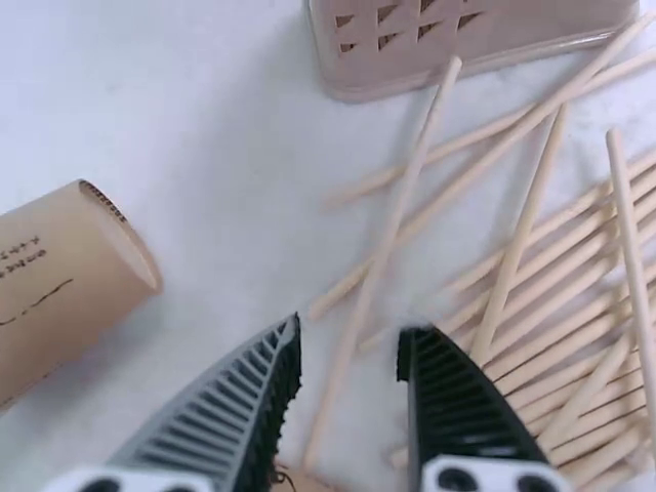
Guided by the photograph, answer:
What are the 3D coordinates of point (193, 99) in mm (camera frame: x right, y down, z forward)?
(-56, -63, 209)

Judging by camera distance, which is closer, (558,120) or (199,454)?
(199,454)

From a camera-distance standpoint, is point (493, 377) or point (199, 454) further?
point (493, 377)

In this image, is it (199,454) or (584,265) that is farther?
(584,265)

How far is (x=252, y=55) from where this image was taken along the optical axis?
0.210 metres

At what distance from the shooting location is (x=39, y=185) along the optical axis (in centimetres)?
20.9

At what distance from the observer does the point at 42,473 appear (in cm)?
18.4

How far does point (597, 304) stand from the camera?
0.570 ft

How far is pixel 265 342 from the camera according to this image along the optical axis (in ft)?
0.402

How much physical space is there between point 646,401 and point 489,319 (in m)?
0.062

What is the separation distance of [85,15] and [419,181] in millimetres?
177

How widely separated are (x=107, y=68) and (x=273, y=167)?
94mm

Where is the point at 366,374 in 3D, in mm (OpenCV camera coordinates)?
(19, 51, 179)

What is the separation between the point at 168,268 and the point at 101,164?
0.058 m

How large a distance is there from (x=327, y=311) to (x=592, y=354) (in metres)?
0.099

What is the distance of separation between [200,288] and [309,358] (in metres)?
0.053

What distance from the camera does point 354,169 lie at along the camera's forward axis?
196 mm

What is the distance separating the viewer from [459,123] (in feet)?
0.637

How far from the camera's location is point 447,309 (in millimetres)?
178

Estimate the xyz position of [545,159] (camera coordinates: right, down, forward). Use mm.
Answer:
(90, -32, 185)

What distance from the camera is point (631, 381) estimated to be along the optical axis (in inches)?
6.64
